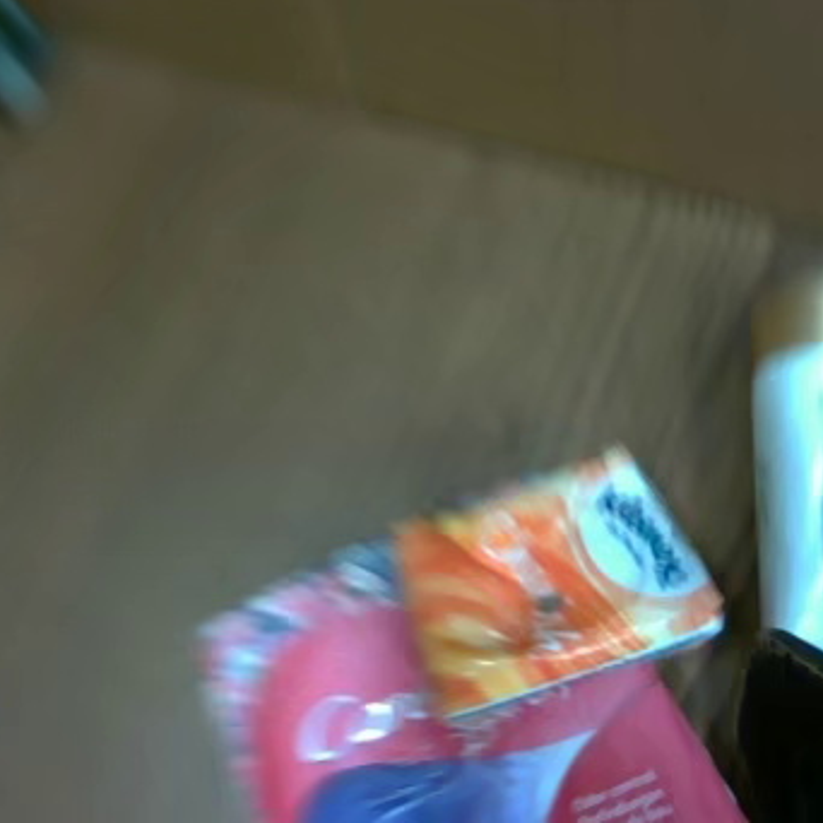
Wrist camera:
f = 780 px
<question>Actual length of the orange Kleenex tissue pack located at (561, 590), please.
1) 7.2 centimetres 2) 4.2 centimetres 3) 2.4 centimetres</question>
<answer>1)</answer>
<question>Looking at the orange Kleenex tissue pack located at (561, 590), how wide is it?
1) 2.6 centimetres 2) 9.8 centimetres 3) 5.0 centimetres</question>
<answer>3)</answer>
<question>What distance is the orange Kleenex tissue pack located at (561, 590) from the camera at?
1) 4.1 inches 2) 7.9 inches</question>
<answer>2)</answer>
